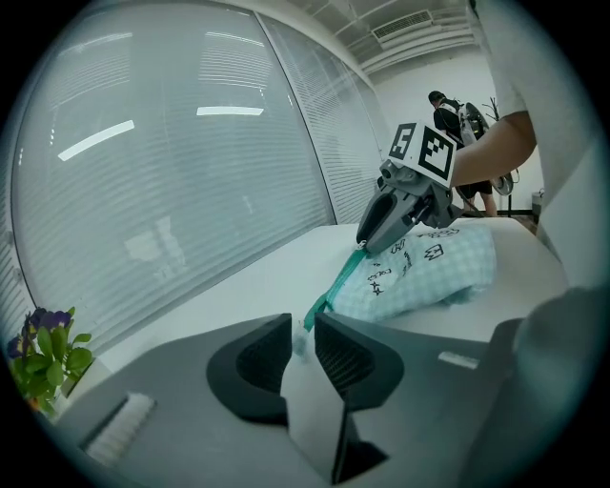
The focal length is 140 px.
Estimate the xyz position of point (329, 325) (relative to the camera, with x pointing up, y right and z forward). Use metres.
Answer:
(-0.053, 0.015, 0.083)

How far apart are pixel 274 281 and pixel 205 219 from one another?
255 millimetres

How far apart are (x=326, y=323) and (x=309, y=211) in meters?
0.524

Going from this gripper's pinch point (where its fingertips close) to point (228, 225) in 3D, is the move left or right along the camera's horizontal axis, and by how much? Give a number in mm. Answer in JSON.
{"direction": "left", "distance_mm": 225}

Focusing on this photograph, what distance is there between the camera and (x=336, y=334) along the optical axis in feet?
0.247

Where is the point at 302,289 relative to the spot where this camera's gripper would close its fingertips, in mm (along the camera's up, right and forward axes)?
(-19, -12, 105)

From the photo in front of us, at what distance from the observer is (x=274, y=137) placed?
453 millimetres

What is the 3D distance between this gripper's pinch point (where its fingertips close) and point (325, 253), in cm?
21.4

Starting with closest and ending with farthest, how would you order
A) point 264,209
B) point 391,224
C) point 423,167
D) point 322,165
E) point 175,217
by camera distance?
point 423,167
point 391,224
point 175,217
point 264,209
point 322,165

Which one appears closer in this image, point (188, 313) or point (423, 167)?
point (423, 167)

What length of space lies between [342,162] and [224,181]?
63.9 centimetres

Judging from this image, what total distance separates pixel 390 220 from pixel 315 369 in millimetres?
193

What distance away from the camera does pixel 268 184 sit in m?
0.453

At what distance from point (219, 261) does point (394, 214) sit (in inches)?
16.26

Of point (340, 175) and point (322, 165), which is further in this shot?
point (340, 175)

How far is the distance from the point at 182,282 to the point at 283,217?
36.5 centimetres

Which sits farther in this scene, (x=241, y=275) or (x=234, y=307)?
(x=241, y=275)

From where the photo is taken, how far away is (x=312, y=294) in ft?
0.645

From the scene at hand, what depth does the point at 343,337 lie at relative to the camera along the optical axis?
69mm

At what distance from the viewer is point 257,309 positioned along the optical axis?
0.640ft

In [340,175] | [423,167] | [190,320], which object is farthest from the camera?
[340,175]

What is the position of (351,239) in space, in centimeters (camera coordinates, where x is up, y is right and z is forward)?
(0.6, 11.5, 34.7)

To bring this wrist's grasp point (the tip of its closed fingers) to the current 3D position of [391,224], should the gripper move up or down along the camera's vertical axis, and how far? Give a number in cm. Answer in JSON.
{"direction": "up", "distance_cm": 7.7}

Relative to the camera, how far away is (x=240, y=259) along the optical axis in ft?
1.327

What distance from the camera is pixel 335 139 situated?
2.275 feet

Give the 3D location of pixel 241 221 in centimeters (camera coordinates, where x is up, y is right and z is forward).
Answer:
(6.1, -18.7, 40.3)

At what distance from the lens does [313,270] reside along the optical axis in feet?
0.862
